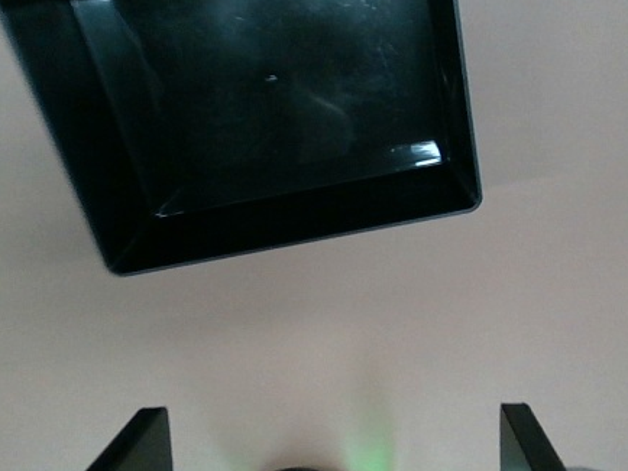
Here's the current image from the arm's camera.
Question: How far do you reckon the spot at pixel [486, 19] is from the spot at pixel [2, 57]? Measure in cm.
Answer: 43.0 centimetres

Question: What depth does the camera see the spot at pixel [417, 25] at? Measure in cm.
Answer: 47.6 centimetres

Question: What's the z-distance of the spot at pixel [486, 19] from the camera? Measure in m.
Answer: 0.469 metres

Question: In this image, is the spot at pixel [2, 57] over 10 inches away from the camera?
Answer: Yes

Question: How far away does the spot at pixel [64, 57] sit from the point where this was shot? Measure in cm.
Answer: 47.3 centimetres

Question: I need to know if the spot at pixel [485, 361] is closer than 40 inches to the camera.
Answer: Yes

